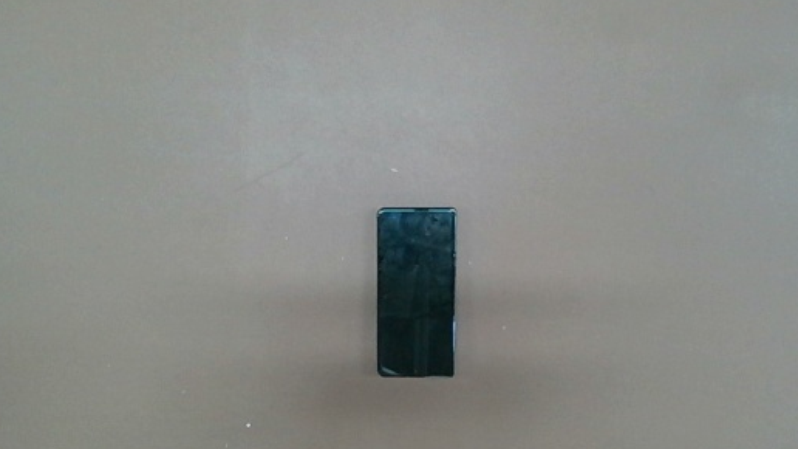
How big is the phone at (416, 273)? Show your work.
Actual span ≈ 15.4 cm
Endpoints: (416, 208), (416, 375)
Span in the image = 375 - 208 = 167 px
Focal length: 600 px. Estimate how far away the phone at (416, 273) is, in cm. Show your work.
Distance = focal length × actual span / span in the image = 600 × 15.4 / 167 = 55.3 cm
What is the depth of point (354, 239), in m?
0.554
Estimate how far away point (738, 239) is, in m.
0.554
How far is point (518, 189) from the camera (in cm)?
54.9
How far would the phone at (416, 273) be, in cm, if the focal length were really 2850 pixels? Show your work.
Distance = focal length × actual span / span in the image = 2850 × 15.4 / 167 = 262.8 cm
